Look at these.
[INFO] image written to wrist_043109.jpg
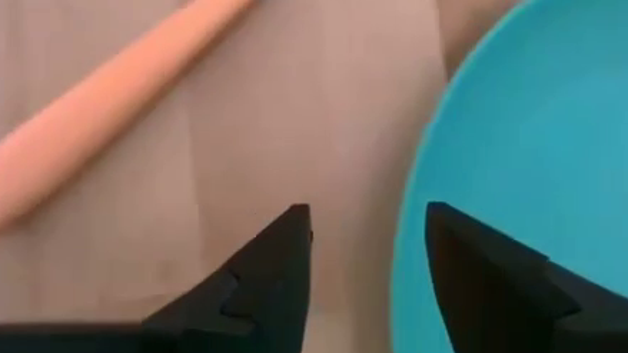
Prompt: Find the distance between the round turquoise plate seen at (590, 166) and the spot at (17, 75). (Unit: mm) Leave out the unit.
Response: 203

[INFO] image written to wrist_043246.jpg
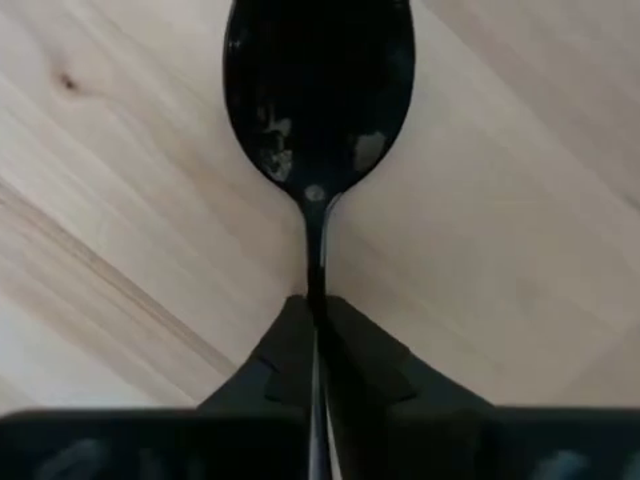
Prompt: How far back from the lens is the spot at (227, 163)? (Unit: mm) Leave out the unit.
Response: 93

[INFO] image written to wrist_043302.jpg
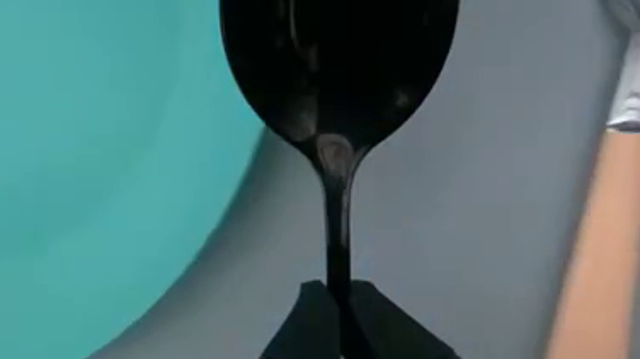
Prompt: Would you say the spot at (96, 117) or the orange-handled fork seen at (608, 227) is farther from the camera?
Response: spot at (96, 117)

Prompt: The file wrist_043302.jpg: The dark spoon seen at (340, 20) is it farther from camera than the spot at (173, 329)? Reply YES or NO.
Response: NO

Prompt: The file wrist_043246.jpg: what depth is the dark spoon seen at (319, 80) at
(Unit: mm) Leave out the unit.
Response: 84

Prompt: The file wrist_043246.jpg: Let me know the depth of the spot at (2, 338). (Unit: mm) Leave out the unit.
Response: 99

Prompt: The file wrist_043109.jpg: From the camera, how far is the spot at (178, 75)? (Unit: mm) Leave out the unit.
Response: 145

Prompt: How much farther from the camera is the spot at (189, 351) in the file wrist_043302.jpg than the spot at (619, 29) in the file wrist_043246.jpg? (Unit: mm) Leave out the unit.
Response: 81

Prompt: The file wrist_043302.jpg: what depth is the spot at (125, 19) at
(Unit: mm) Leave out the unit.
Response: 185

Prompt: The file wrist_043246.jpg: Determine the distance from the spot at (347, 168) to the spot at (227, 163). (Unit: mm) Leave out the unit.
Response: 26

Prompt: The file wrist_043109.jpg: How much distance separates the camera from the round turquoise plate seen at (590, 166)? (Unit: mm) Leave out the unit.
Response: 178

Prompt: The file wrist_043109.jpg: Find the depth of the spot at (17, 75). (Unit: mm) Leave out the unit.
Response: 139

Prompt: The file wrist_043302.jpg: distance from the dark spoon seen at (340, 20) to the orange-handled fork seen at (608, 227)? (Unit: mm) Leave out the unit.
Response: 93

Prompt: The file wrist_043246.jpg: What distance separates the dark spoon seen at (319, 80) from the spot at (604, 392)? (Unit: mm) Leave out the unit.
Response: 97

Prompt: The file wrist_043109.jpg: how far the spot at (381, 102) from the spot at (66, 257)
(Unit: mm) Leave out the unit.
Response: 113

